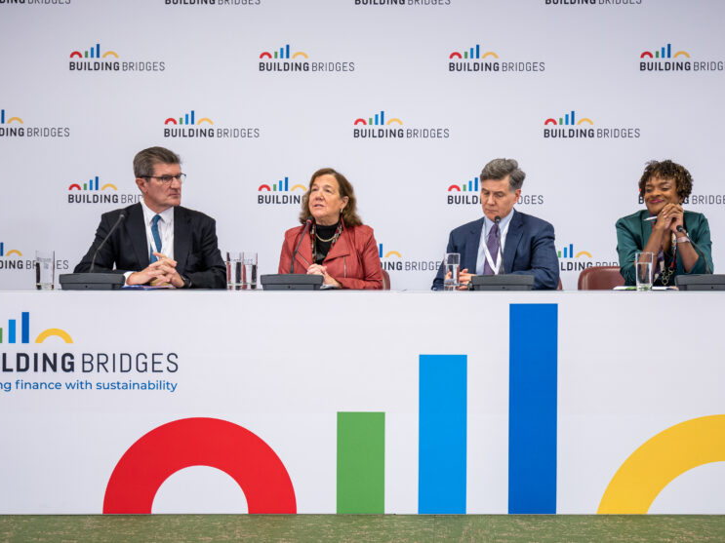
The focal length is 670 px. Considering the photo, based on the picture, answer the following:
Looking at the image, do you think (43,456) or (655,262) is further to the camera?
(655,262)

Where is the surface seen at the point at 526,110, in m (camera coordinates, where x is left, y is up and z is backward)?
(-1.19, 1.16, -4.75)

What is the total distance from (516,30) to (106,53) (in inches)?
117

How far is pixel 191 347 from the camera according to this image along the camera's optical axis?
2.45 m

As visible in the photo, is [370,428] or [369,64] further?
[369,64]

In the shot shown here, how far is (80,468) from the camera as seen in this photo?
244cm

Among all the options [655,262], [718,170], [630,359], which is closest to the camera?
[630,359]

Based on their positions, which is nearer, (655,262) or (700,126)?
(655,262)

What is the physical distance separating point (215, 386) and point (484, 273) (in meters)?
1.67

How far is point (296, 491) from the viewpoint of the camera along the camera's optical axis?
7.93 feet

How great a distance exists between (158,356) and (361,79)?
9.87ft

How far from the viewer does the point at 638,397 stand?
7.72 ft

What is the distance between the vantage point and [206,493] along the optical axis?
7.97 feet

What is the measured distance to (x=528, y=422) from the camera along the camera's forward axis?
2.38 m

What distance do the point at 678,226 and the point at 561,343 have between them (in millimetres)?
1456

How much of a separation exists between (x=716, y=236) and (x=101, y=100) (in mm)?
4523

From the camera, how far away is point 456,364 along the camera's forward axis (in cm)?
240

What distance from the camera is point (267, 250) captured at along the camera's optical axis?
192 inches

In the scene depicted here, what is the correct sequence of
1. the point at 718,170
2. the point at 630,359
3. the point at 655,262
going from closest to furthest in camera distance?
the point at 630,359, the point at 655,262, the point at 718,170

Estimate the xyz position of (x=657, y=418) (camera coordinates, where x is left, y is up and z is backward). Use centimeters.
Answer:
(-106, -53, -235)

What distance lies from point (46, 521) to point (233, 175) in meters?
2.94

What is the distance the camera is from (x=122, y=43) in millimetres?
4904

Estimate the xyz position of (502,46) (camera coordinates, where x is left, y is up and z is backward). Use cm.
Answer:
(-101, 162, -475)
